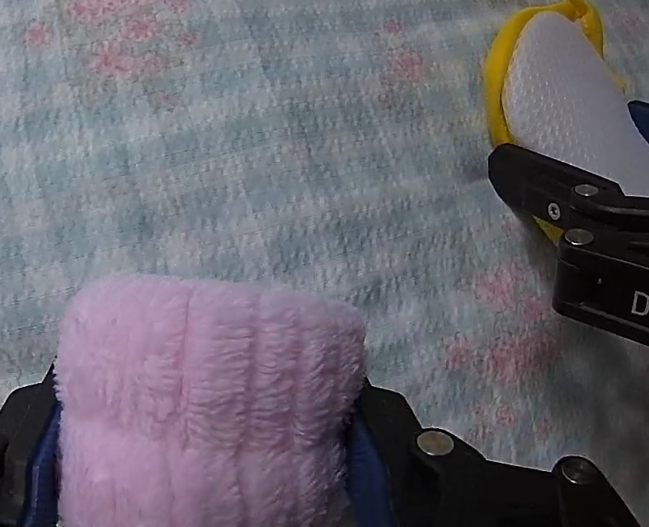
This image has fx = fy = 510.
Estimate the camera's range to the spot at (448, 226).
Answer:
From the lens, the spot at (448, 226) is about 6.0 inches away.
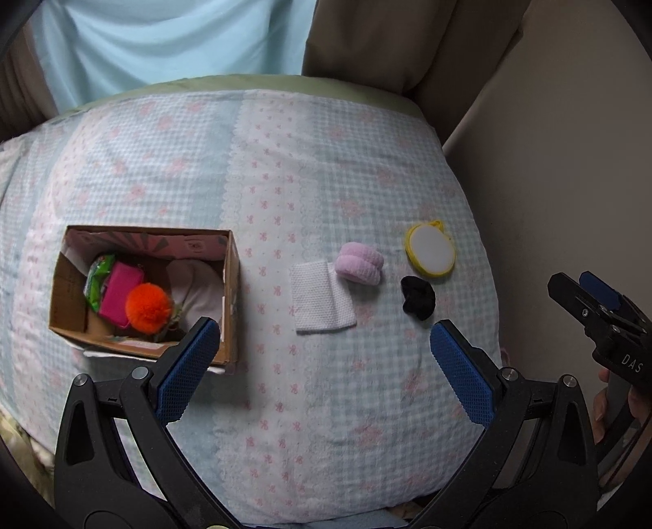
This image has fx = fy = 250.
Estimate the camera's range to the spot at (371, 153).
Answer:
From the lens, the spot at (371, 153) is about 20.9 inches away.
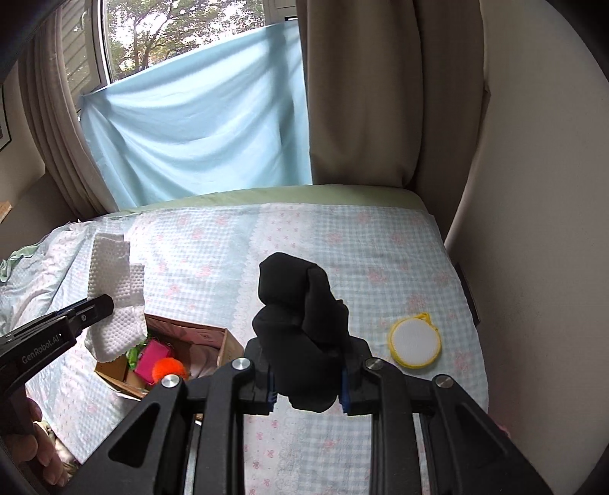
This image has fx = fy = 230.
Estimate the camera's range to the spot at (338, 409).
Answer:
From the lens, the spot at (338, 409) is about 13.1 inches away.
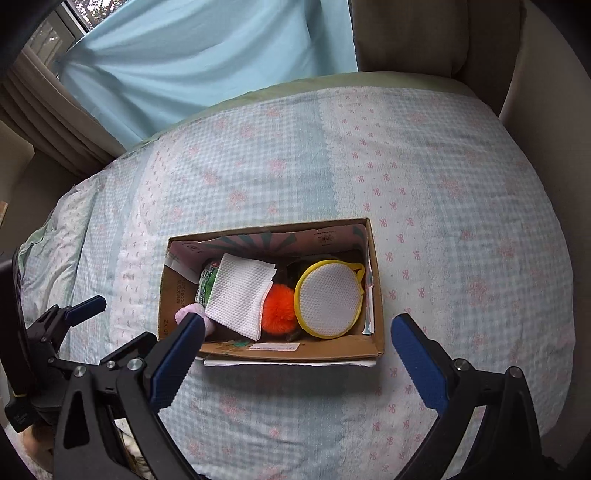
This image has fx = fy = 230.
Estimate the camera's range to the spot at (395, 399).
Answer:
From the lens, the spot at (395, 399) is about 10.0 inches away.
